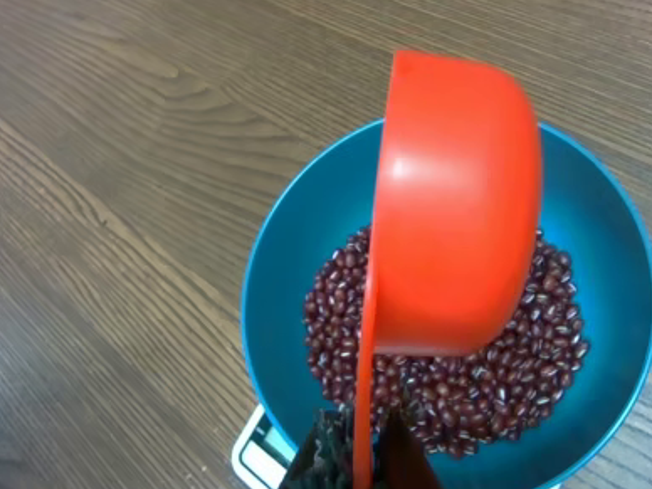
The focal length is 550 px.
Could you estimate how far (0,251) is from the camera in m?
0.458

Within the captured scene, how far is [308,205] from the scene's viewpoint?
0.873ft

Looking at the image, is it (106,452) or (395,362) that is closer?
(395,362)

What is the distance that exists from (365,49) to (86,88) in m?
0.255

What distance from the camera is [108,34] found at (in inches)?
20.25

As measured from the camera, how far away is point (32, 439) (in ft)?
1.255

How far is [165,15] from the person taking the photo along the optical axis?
1.633 feet

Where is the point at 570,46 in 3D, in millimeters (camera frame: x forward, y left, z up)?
(346, -162, 131)

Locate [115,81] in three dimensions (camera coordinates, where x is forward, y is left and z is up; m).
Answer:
(0.488, 0.181, 0.141)

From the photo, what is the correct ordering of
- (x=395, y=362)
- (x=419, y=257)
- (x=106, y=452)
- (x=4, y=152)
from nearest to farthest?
(x=419, y=257) → (x=395, y=362) → (x=106, y=452) → (x=4, y=152)

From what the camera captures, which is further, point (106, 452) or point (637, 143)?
point (106, 452)

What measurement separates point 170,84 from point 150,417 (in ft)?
0.866

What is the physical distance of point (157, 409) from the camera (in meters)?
0.357

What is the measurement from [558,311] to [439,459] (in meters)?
0.086

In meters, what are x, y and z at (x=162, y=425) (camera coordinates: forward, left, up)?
(0.351, 0.101, -0.113)

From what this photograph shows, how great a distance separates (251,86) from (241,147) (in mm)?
54

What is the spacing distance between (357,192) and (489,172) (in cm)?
18.5

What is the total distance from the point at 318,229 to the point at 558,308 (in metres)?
0.121

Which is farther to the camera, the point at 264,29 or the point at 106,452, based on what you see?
the point at 264,29

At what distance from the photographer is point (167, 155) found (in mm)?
434

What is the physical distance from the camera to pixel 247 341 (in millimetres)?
236

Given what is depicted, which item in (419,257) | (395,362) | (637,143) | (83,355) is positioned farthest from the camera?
(83,355)

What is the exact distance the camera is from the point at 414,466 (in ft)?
0.236
